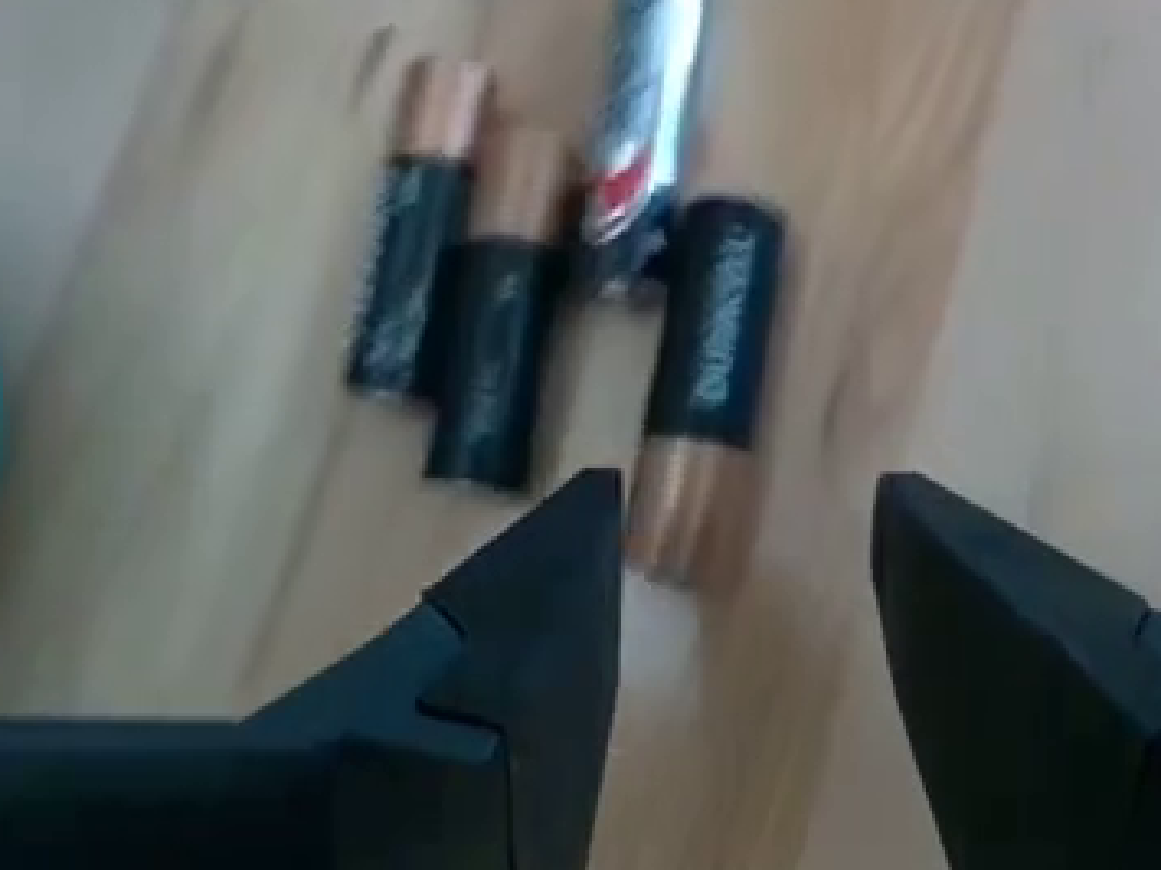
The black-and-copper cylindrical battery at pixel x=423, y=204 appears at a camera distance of 5.7 inches.
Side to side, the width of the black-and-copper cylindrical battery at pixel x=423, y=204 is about 0.5 inches.
